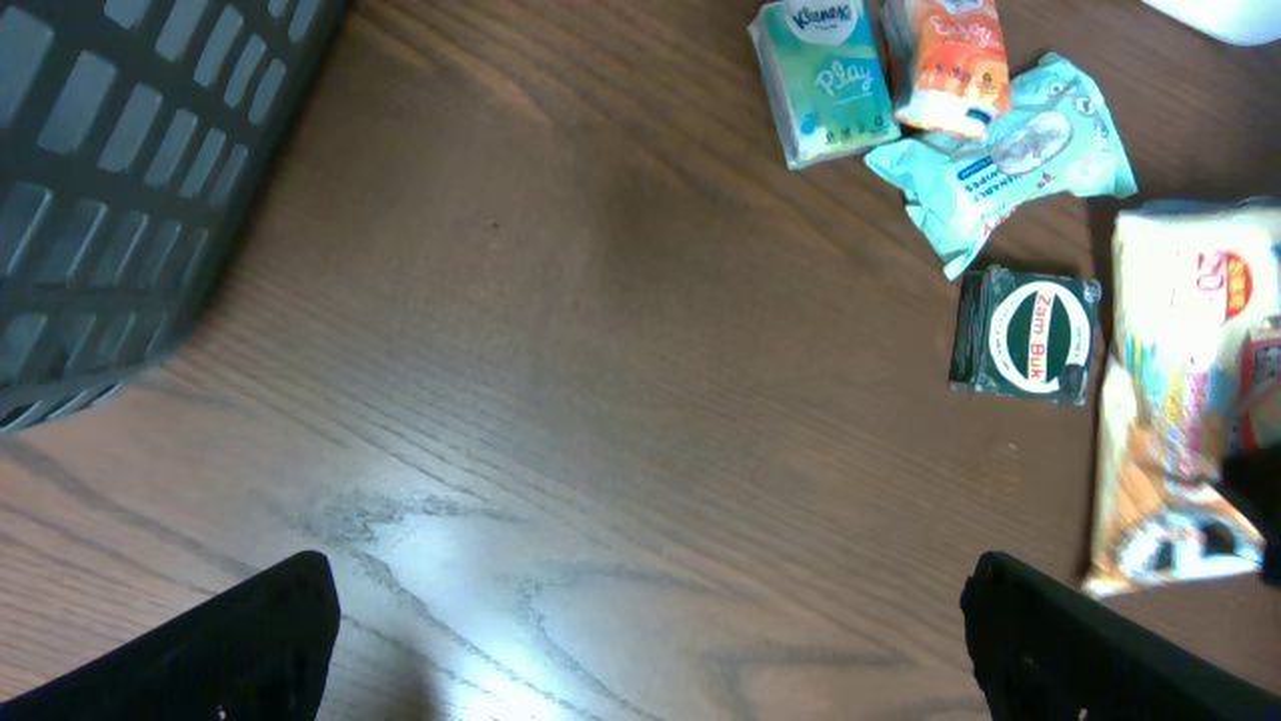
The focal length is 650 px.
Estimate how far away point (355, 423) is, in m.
0.307
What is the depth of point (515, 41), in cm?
31.0
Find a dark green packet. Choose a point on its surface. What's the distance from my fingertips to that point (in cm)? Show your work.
Where the fingertips would meet: at (639, 591), depth: about 9.5 cm
Dark green packet: at (1029, 311), depth: about 32.2 cm
Ahead = object depth - fingertip depth = 32.2 - 9.5 = 22.7 cm
Right of the fingertips: about 19.2 cm
Down from the fingertips: about -5.9 cm
Total distance = sqrt(ahead^2 + right^2 + down^2) = sqrt(22.7^2 + 19.2^2 + (-5.9)^2) = 30.3 cm
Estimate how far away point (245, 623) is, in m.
0.075
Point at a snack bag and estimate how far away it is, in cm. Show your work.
Location: (1185, 401)
Edges: (1177, 580), (1207, 207)
Apparent size = sqrt((1207 - 1177)^2 + (580 - 207)^2) = 374 px
Physical size: about 20.0 cm
Depth = focal length * physical size / apparent size = 650 * 20.0 / 374 = 34.8 cm
